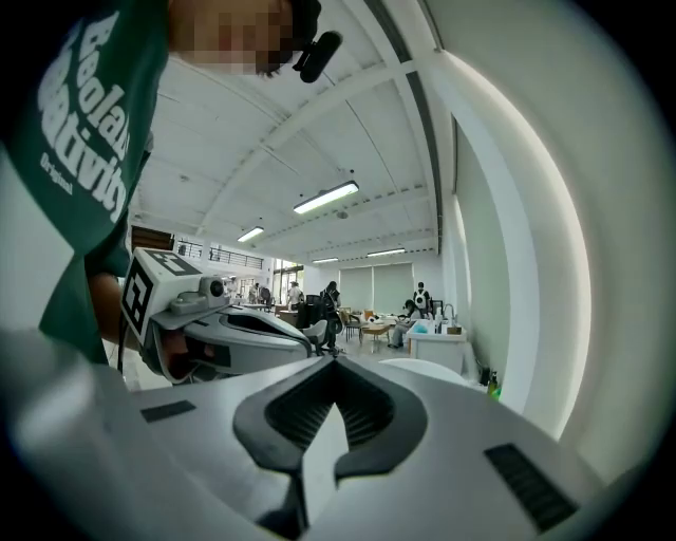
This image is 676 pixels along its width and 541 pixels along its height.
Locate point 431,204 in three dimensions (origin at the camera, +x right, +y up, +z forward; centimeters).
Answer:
(154.1, 119.4, 234.7)

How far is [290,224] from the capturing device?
3609 millimetres

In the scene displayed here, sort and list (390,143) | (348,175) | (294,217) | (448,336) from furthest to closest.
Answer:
(294,217), (348,175), (390,143), (448,336)

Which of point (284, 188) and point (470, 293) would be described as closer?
point (470, 293)

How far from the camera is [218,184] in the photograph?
6.732ft

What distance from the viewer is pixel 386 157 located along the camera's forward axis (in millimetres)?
1715

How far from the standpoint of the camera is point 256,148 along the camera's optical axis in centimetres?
153.5

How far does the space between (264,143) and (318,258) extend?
308.6cm

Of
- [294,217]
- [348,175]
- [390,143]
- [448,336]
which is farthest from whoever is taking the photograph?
[294,217]

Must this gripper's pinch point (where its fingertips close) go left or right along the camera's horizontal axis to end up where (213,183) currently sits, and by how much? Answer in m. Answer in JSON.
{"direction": "left", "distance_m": 2.036}

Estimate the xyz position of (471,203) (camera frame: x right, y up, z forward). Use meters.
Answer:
(1.202, 0.658, 1.145)

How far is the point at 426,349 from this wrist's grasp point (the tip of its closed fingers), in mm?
1351

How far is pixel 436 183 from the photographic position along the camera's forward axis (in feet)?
6.354

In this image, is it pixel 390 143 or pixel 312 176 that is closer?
pixel 390 143

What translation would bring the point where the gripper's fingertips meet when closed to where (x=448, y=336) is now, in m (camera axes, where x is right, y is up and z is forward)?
(0.832, -0.408, 0.931)

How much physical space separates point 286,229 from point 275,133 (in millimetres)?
2577

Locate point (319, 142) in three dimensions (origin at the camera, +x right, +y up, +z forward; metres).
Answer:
(-0.226, 1.517, 1.507)

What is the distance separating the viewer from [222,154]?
1524mm

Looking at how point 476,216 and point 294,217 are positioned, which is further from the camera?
point 294,217

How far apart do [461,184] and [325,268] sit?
140.73 inches

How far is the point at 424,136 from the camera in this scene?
118.4cm

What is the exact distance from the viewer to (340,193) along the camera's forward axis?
2.036 meters

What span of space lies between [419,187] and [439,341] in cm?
226.5

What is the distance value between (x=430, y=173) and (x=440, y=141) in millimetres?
578

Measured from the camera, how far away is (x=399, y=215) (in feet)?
9.884

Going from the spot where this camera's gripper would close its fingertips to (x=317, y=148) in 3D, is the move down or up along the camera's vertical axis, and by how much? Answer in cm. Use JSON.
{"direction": "up", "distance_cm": 155.4}

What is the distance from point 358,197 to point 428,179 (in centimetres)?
117.4
